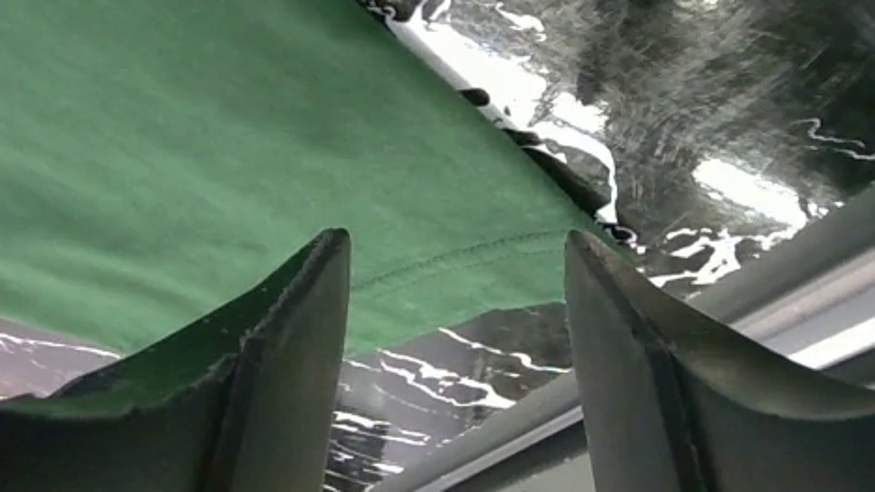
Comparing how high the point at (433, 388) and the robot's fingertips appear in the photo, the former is lower.
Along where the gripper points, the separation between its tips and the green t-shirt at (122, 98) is 4 cm.
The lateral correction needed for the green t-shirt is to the left.
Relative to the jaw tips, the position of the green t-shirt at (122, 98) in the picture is higher.
